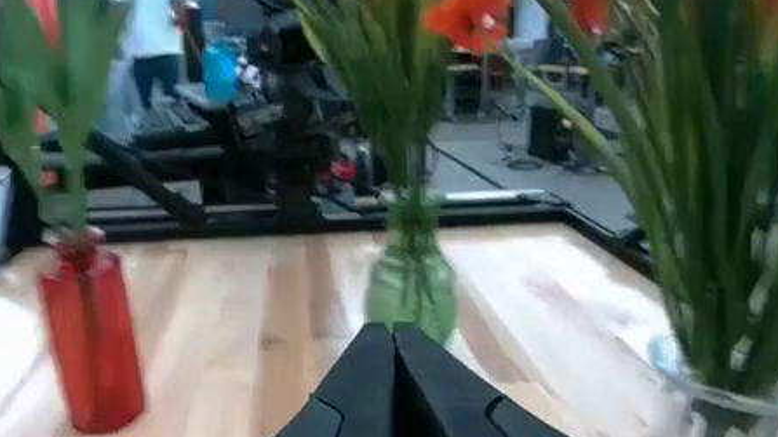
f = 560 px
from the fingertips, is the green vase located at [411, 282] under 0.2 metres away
No.

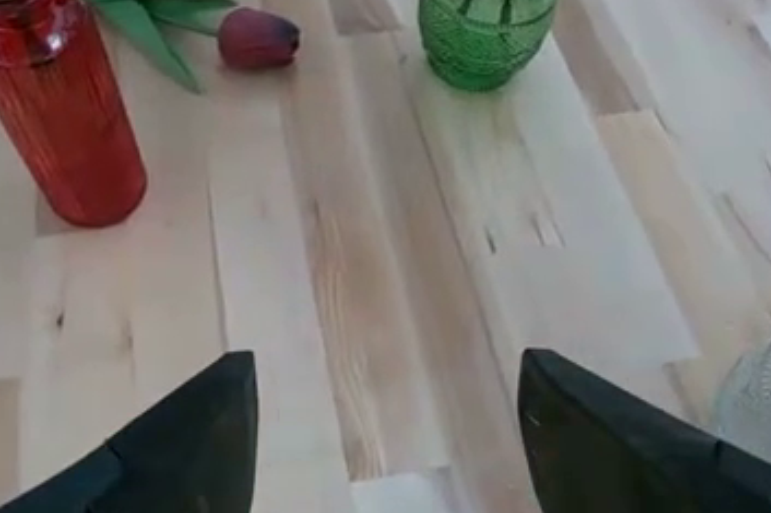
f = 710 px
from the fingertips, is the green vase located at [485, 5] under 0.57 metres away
Yes.

